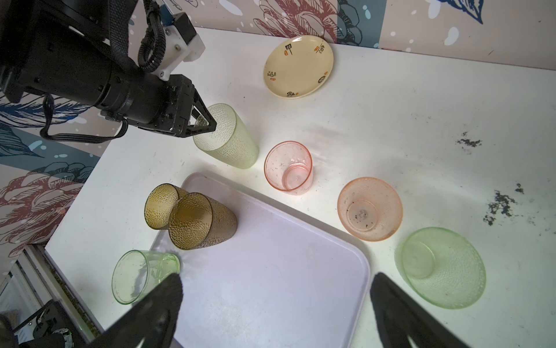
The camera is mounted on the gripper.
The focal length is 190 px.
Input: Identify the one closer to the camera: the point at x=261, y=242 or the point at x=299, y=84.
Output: The point at x=261, y=242 is the nearer one.
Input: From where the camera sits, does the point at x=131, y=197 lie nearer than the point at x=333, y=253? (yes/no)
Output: no
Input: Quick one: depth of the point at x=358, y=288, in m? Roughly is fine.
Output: About 0.28 m from the camera.
